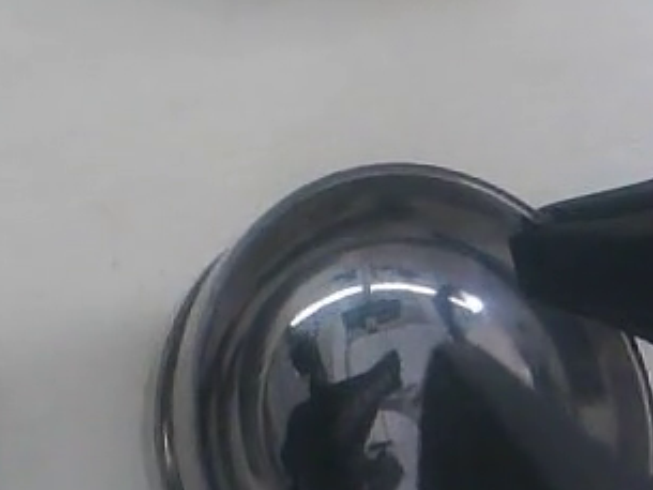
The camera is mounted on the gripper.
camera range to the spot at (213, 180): 395 mm
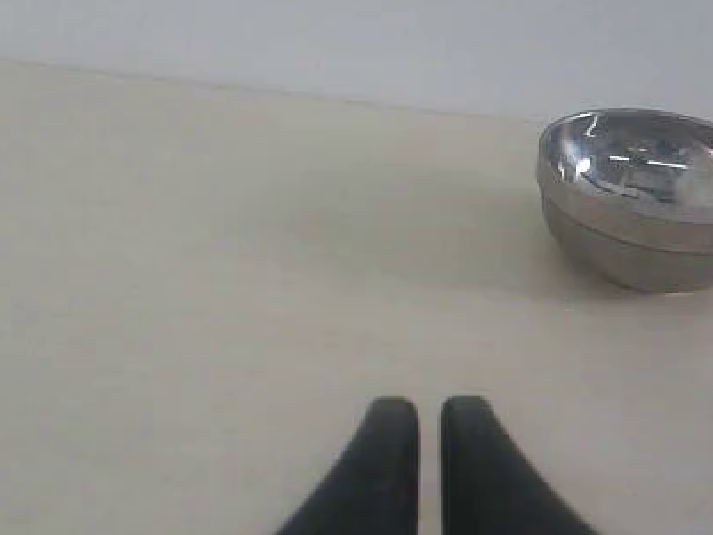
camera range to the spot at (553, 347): 439 mm
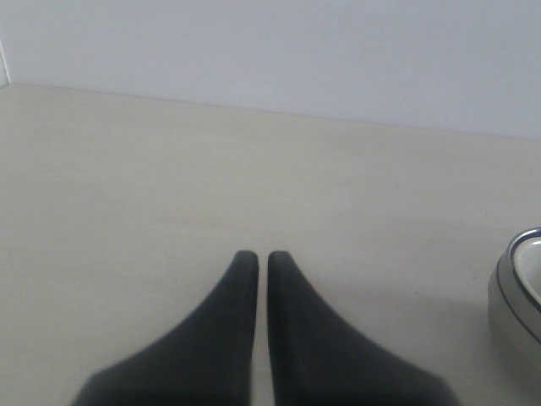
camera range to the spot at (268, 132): 619 mm
